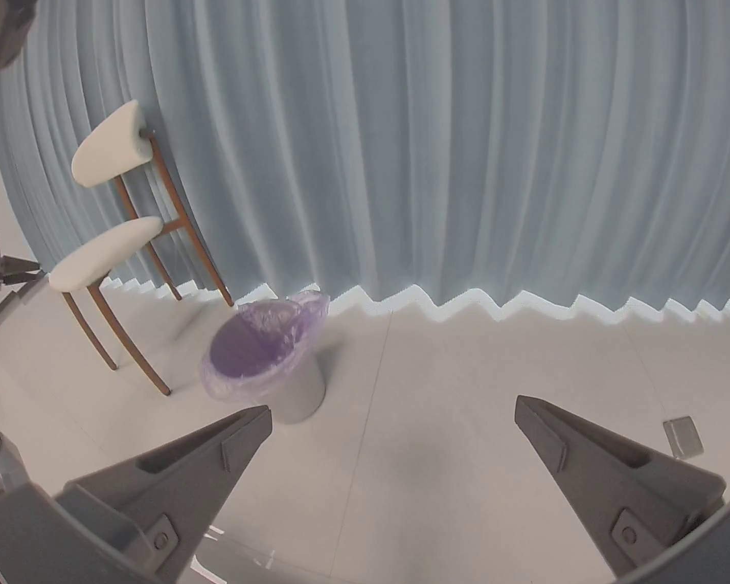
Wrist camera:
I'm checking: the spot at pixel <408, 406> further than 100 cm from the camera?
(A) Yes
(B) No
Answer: (B) No
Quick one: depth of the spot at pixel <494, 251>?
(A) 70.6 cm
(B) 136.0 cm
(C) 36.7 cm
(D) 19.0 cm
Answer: (A) 70.6 cm
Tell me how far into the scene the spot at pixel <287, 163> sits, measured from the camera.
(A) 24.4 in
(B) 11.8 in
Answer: (A) 24.4 in
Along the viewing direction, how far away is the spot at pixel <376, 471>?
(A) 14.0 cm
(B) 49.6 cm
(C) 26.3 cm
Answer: (B) 49.6 cm
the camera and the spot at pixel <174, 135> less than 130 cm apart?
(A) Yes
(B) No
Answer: (A) Yes
